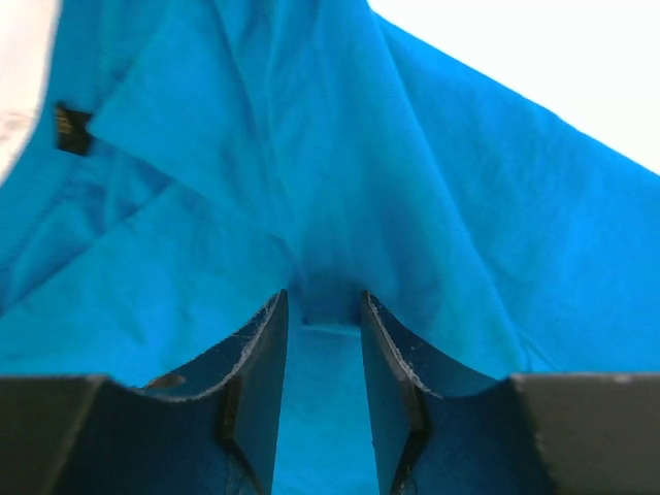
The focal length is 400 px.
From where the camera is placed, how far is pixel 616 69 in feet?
0.563

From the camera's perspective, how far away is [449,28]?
0.553ft

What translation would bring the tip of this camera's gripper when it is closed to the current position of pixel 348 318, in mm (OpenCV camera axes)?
(10, 6, 8)

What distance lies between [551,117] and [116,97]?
0.173 m

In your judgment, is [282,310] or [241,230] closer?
[282,310]

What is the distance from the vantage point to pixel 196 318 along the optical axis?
154mm

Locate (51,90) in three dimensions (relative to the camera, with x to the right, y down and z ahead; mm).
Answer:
(-110, -63, 158)

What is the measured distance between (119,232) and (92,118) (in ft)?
0.152

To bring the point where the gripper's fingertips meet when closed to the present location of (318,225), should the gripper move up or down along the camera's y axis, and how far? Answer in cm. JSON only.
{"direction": "up", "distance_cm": 2.9}

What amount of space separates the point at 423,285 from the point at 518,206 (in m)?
0.054

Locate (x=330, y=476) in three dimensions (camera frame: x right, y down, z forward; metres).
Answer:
(0.001, 0.090, 0.158)

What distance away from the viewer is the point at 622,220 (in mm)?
167

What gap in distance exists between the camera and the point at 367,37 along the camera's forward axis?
5.80 inches

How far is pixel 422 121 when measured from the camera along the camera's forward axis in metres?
0.162

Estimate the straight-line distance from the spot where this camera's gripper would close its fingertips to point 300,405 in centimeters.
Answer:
4.2

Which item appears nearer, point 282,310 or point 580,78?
point 282,310

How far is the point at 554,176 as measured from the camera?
165 millimetres

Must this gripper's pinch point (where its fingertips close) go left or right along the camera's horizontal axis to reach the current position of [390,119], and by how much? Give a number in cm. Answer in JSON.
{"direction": "right", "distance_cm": 2.5}

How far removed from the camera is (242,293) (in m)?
0.155

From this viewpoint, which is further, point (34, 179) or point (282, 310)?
point (34, 179)

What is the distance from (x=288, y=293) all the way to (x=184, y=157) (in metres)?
0.065

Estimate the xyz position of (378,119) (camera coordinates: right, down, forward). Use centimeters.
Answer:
(1.9, -4.8, 14.9)

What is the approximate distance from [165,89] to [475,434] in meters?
0.155

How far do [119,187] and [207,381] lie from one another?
11.2 centimetres

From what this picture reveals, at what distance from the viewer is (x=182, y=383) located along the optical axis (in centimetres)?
7.2
